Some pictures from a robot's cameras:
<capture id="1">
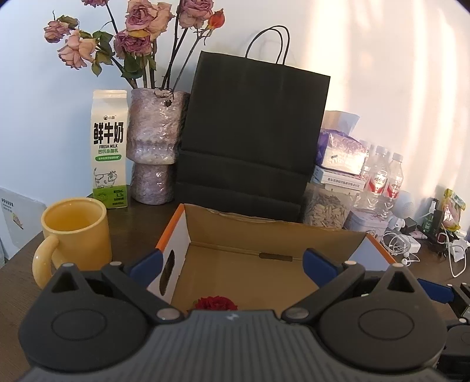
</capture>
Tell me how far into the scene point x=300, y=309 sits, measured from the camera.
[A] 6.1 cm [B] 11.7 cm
[A] 6.1 cm
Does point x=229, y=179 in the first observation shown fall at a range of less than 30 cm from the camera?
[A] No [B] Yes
[A] No
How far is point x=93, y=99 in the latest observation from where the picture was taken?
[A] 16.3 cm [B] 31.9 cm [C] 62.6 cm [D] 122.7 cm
[B] 31.9 cm
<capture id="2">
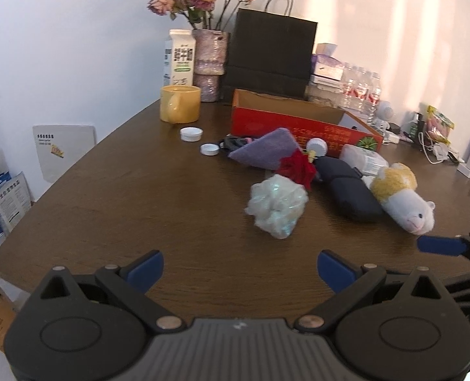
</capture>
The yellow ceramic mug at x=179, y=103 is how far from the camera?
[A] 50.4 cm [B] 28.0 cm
[A] 50.4 cm
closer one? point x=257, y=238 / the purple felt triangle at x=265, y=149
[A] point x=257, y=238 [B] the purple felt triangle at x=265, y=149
[A] point x=257, y=238
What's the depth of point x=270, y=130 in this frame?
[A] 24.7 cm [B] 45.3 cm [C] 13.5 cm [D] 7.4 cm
[B] 45.3 cm
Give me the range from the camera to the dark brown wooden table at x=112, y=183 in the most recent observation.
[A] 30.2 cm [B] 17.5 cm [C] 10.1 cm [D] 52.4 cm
[A] 30.2 cm
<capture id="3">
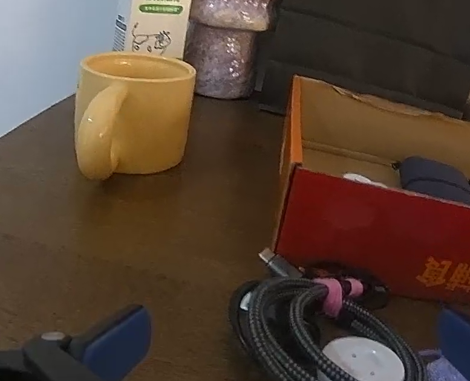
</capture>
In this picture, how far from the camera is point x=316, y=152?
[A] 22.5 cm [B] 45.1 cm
[B] 45.1 cm
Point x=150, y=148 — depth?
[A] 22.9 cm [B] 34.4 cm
[B] 34.4 cm
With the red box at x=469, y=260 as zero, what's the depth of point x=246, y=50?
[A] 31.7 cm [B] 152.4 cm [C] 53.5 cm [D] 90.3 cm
[A] 31.7 cm
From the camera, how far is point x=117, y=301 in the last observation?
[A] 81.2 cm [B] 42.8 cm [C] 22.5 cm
[C] 22.5 cm
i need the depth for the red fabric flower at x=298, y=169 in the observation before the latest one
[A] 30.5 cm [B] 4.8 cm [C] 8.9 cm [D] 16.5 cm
[A] 30.5 cm
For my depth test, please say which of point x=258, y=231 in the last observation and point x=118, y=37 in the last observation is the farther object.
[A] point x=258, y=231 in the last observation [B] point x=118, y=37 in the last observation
[B] point x=118, y=37 in the last observation
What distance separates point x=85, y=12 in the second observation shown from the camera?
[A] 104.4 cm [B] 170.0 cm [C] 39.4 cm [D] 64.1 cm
[D] 64.1 cm
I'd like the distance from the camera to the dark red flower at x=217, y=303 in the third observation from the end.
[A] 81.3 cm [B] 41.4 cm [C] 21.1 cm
[C] 21.1 cm
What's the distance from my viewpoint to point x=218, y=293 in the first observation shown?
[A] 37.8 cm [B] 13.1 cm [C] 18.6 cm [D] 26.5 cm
[D] 26.5 cm
